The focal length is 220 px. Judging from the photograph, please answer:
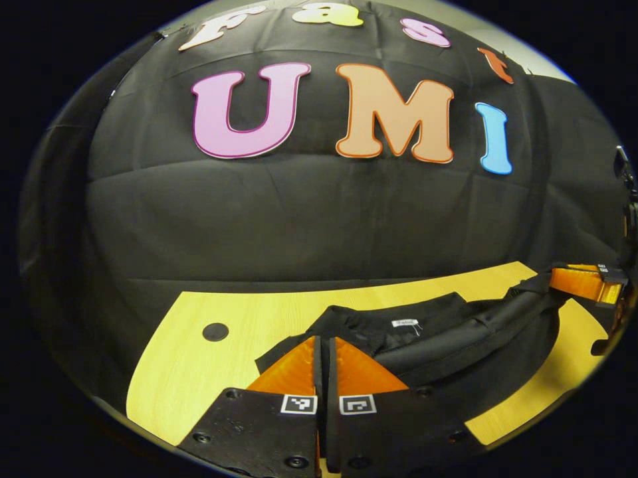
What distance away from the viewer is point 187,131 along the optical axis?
35.7 cm

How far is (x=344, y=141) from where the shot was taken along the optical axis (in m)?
0.40

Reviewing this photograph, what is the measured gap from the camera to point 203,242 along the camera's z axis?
446mm

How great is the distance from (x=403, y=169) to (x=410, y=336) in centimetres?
40.2

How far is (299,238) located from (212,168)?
0.879 ft

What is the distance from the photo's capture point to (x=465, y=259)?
570mm

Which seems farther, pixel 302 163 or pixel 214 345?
pixel 302 163

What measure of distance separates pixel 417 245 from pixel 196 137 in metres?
0.63

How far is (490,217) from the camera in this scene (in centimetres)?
50.9

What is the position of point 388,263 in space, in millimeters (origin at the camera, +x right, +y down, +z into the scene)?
(185, 76, 536)

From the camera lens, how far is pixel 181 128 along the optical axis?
1.153ft

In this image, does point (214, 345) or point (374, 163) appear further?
point (374, 163)

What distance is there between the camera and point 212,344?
10.96 inches

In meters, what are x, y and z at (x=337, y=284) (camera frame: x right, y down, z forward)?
(0.047, 0.135, 0.534)

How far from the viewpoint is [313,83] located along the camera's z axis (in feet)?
1.12

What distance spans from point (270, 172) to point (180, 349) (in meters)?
0.42

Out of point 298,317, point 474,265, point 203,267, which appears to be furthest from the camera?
point 474,265

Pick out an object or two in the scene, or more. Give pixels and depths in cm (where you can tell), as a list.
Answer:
- yellow wooden table [196, 372]: 21.2 cm
- black garment [434, 335]
